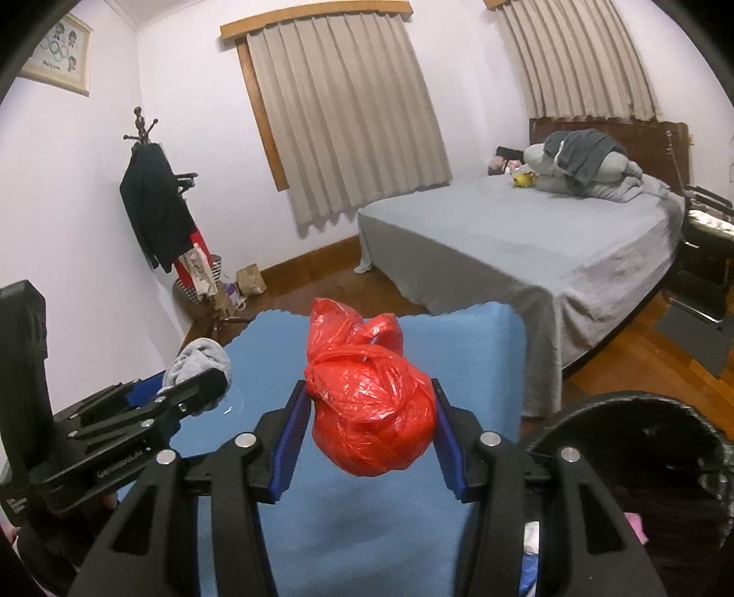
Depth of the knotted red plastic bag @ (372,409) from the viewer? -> Roughly 9.5 cm.
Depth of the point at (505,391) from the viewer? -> Roughly 34.0 cm.
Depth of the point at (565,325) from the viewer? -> Roughly 62.1 cm.
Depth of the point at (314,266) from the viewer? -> Roughly 256.9 cm.
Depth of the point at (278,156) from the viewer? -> Roughly 206.3 cm.
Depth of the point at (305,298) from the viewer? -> Roughly 211.4 cm.
